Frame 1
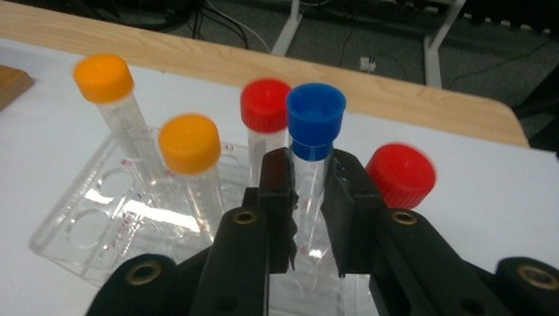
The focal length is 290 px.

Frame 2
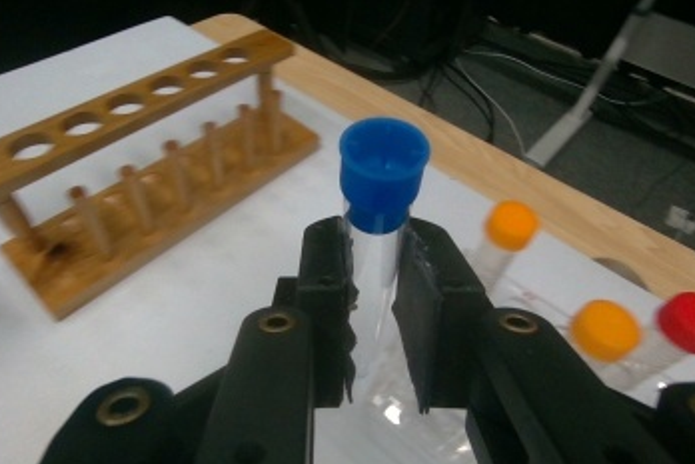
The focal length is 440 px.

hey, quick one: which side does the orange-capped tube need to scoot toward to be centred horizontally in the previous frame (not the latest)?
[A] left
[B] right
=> [B]
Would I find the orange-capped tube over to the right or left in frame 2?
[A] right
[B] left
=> [A]
